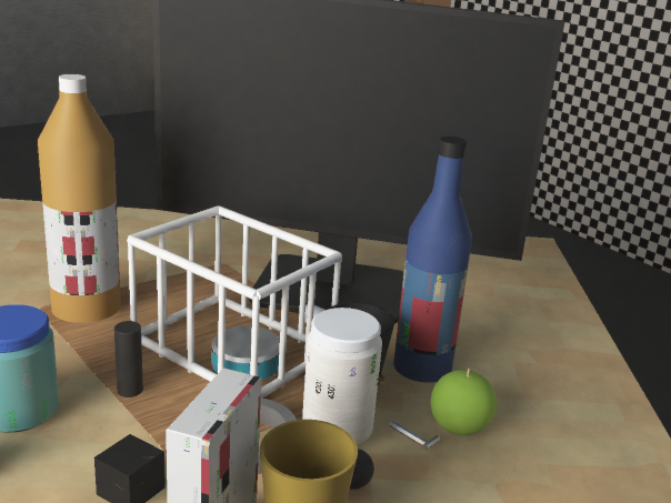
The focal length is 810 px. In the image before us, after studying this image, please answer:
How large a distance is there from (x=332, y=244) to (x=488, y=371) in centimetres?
30.1

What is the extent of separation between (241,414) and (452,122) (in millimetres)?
556

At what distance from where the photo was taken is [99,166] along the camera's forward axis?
1003 mm

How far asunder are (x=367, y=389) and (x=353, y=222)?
0.361 m

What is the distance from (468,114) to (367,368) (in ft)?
1.332

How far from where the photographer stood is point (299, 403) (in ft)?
3.082

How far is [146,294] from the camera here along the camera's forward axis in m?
1.156

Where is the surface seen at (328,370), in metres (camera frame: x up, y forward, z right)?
(-0.121, 0.826, -0.007)

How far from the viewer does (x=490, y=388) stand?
88.9 cm

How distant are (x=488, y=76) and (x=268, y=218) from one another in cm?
37.2

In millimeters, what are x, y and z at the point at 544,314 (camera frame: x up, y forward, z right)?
(-94, 1184, 311)

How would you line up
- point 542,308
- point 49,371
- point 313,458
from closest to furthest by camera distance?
1. point 313,458
2. point 49,371
3. point 542,308

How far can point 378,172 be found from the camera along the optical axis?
111.7 cm

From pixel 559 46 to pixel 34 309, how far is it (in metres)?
0.692

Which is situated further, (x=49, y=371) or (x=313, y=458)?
(x=49, y=371)

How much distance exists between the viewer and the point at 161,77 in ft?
3.678

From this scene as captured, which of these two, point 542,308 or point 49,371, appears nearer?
point 49,371

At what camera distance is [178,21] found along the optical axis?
108.6 cm

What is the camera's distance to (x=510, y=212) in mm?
1103

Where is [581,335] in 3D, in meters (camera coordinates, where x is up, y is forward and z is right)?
(-0.121, 1.133, 0.351)

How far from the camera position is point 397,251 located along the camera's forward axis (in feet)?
4.453

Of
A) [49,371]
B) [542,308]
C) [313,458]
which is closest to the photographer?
[313,458]
